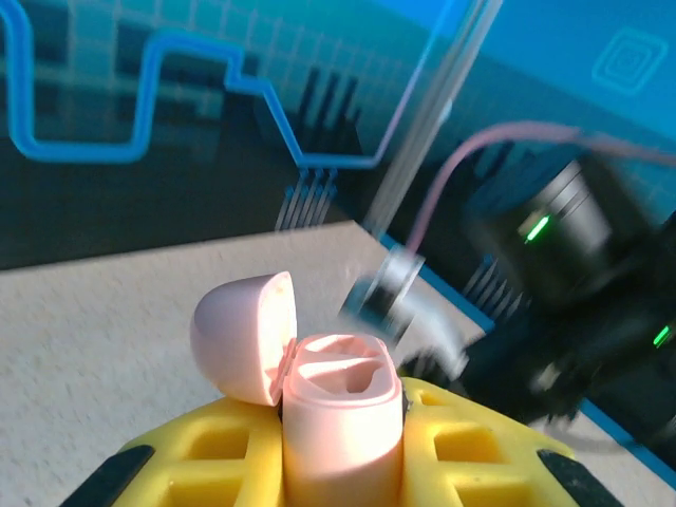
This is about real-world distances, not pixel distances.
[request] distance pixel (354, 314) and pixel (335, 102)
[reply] 19.8 in
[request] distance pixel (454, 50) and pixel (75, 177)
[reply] 26.1 in
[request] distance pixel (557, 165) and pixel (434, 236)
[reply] 27.3 in
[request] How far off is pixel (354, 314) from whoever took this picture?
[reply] 9.5 in
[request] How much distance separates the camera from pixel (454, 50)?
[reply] 29.9 in
